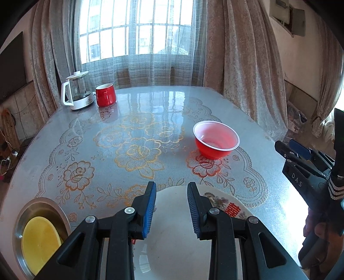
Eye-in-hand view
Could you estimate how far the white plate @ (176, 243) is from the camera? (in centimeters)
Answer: Approximately 15 centimeters.
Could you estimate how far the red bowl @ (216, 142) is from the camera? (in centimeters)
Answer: Approximately 35 centimeters.
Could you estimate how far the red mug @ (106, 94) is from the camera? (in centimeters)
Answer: Approximately 46 centimeters.
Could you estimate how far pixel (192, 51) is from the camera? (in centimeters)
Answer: Approximately 83 centimeters.
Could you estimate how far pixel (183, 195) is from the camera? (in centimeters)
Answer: Approximately 19 centimeters.
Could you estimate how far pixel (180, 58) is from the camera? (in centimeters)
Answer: Approximately 86 centimeters.
